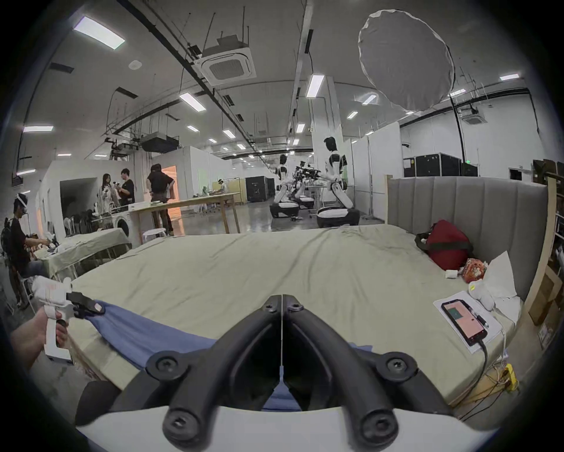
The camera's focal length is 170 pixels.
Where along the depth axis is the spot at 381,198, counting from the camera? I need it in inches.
109.2 inches
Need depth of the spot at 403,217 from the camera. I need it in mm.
892 millimeters
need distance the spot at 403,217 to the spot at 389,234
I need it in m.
0.176 meters
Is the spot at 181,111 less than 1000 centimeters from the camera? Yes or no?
Yes
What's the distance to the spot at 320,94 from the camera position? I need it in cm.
491.8 centimeters
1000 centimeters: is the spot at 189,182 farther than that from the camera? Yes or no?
No
